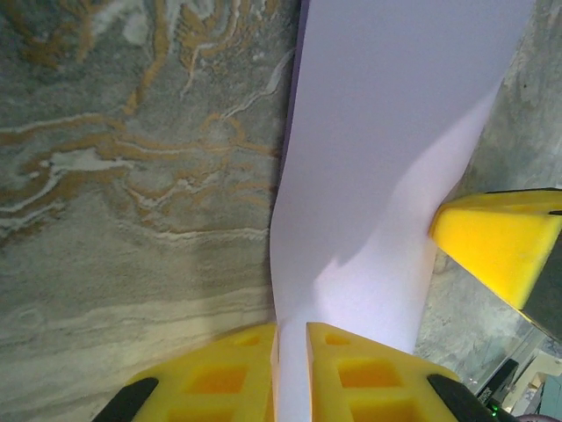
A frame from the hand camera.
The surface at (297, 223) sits 90 mm from the camera.
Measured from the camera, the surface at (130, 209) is 61 mm away.
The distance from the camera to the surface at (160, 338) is 74 mm.
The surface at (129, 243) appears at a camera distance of 63 mm.
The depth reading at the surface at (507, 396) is 456 mm.
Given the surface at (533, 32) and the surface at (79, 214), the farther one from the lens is the surface at (533, 32).
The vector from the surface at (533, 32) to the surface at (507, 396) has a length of 488 mm.
